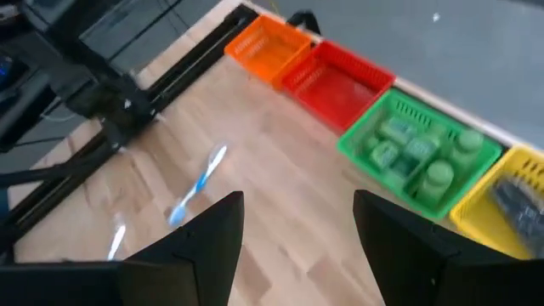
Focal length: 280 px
Question: What is the depth value of the spot at pixel 414,228? Roughly is fine.
Answer: About 7 centimetres.

Question: Between the spot at pixel 319,59 and the spot at pixel 388,122, which is nearer the lens?
Answer: the spot at pixel 388,122

Question: whats closer to the camera the spot at pixel 404,76 or the spot at pixel 467,235
Answer: The spot at pixel 467,235 is nearer the lens.

Question: Is it the spot at pixel 184,251 or the spot at pixel 341,184 that's farther from the camera?
Answer: It would be the spot at pixel 341,184.

